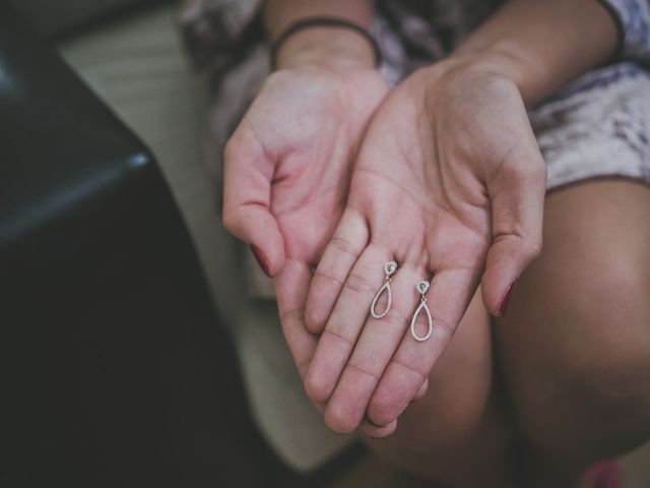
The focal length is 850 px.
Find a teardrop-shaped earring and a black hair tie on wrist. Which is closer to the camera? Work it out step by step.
Teardrop-shaped earring: at (421, 306), depth ≈ 36.9 cm
Black hair tie on wrist: at (323, 24), depth ≈ 47.6 cm
Depths: 36.9 < 47.6
Answer: teardrop-shaped earring
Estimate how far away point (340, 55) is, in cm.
45.9
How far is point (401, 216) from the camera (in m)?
0.399
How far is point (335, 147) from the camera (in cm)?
42.8
